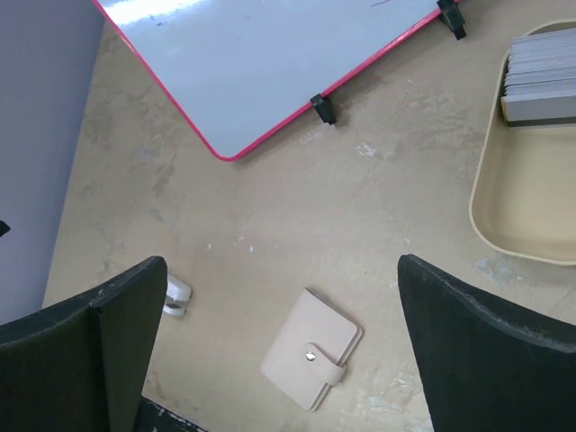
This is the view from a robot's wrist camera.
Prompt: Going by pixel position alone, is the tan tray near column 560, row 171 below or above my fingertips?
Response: Above

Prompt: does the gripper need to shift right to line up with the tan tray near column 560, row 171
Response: Yes

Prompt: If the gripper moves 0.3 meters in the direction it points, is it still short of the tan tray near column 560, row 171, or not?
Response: No

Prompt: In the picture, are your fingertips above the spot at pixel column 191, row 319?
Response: Yes

